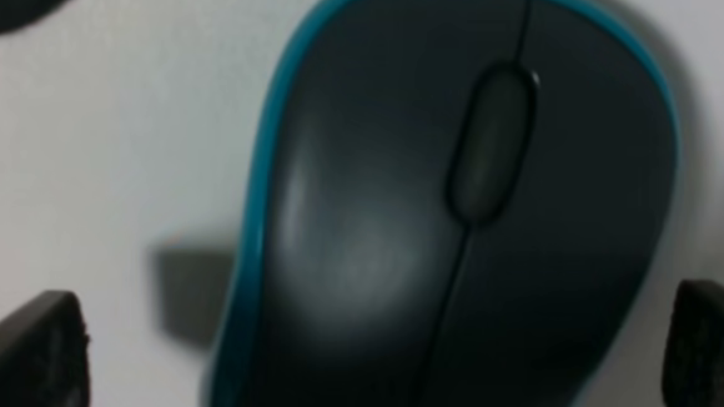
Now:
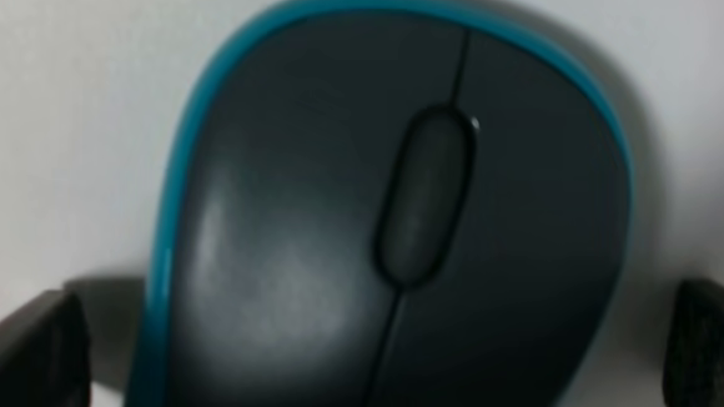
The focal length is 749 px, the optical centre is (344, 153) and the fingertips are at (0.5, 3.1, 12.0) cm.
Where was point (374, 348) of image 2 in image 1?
[444, 288]
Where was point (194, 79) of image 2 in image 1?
[278, 47]
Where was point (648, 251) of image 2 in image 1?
[683, 236]
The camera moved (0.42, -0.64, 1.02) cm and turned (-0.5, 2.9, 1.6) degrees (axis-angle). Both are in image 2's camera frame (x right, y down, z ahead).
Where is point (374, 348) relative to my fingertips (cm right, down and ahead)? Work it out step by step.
Match in image 1: (444, 288)
Lens distortion: small
Without the rotation = (444, 288) rotated by (0.5, -2.9, -1.6) degrees = (409, 278)
Shift in y = 278 − 348 = -70 px
Pixels from centre = 278 − 153 = 125 px
Depth = (focal length × move down − pixels from centre × move ahead) ÷ shift = (749 × (-0.64) − 125 × 1.02) ÷ (-70) = (-479.36 − 127.5) ÷ (-70) = -606.86 ÷ (-70) = 8.7 cm
Right of the camera = (x − centre x) × depth ÷ focal length = (374 − 344) × 8.7 ÷ 749 = 0.3 cm
Down from the camera = (y − centre y) × depth ÷ focal length = (348 − 153) × 8.7 ÷ 749 = 2.3 cm
From the fingertips = (right, down, depth) − fingertips = (0.3, 2.3, 8.7) − (0.5, 3.1, 12.0) = (-0.2, -0.8, -3.3) cm
Between the fingers? no
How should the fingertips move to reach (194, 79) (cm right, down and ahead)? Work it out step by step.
Match in image 1: (278, 47)
Lens distortion: small
Without the rotation = (278, 47) rotated by (0.5, -2.9, -1.6) degrees = (236, 42)
Shift in x = 236 − 194 = 42 px
Pixels from centre = 236 − 344 = -108 px
Depth = (focal length × move right − pixels from centre × move ahead) ÷ shift = (749 × 0.42 − (-108) × 1.02) ÷ 42 = (314.58 − (-110.16)) ÷ 42 = 424.74 ÷ 42 = 10.1 cm
Right of the camera = (x − centre x) × depth ÷ focal length = (194 − 344) × 10.1 ÷ 749 = -2.0 cm
Down from the camera = (y − centre y) × depth ÷ focal length = (79 − 153) × 10.1 ÷ 749 = -1.0 cm
From the fingertips = (right, down, depth) − fingertips = (-2.0, -1.0, 10.1) − (0.5, 3.1, 12.0) = (-2.5, -4.1, -1.9) cm
Between the fingers? no
